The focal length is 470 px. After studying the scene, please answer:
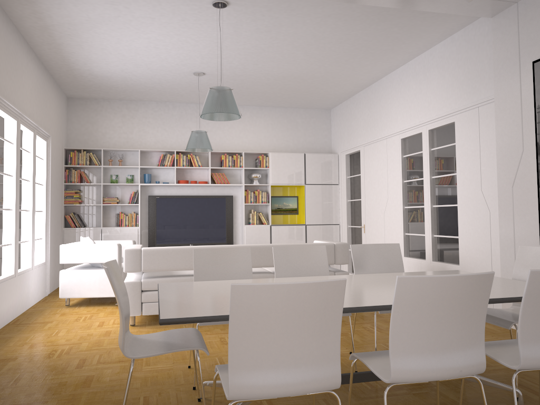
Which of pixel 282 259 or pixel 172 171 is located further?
pixel 172 171

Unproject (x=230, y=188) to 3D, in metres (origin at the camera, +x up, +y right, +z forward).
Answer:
(0.09, -0.80, 9.53)

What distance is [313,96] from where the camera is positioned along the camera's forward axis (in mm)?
9100

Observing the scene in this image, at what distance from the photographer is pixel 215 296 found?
2.72 metres

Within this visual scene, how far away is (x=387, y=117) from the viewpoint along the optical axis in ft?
25.4

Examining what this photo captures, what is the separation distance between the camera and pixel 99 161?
29.4 feet

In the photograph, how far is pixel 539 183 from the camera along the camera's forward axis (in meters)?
4.46

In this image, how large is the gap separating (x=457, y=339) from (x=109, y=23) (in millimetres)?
5201

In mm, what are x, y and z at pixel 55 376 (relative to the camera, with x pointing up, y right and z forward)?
(-1380, -1606, 3504)

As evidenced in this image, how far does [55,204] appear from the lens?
7.82 m

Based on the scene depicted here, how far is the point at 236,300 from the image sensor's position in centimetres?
180

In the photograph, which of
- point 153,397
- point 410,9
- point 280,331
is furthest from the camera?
point 410,9

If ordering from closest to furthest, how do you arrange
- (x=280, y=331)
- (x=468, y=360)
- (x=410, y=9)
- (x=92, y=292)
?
(x=280, y=331)
(x=468, y=360)
(x=410, y=9)
(x=92, y=292)

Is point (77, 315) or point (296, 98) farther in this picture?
point (296, 98)

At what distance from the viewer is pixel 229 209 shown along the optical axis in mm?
9411

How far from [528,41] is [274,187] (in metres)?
5.86

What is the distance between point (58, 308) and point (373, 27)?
5.45 meters

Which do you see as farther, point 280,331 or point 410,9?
point 410,9

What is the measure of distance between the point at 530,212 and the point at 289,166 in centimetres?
544

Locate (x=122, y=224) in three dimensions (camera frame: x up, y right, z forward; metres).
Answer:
(-0.59, -2.77, 8.77)

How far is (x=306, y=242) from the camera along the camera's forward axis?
956cm

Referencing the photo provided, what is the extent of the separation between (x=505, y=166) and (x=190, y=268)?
11.7 feet

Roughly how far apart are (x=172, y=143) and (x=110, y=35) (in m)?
3.59
